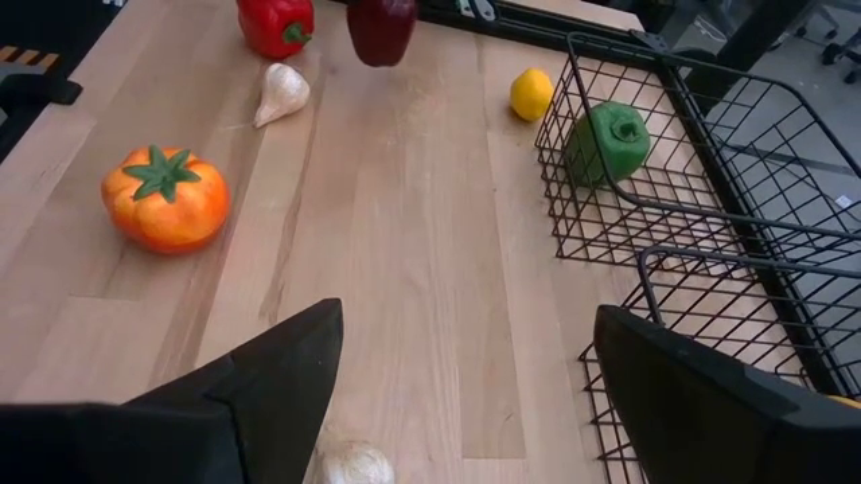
Looking from the camera, where would a wedge on the garlic bulb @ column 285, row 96 stop it from drifting sideways into the green pepper @ column 620, row 136, left or right?
1. right
2. left
1. right
Swiping the garlic bulb away from the gripper: right or left, from the camera's view?
1. right
2. left
2. left
Suppose a hand presses on the camera-view left side of the green pepper @ column 620, row 136 and shoves it sideways; will the green pepper @ column 620, row 136 go away from the gripper or toward the gripper?
1. away from the gripper
2. toward the gripper
1. away from the gripper
